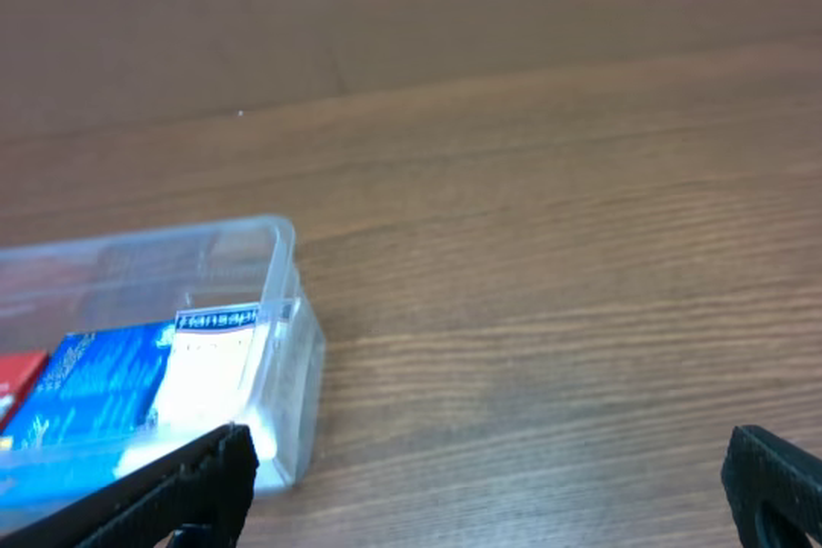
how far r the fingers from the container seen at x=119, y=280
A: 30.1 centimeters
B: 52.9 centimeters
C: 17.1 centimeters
A
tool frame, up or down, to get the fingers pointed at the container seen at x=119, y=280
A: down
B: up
A
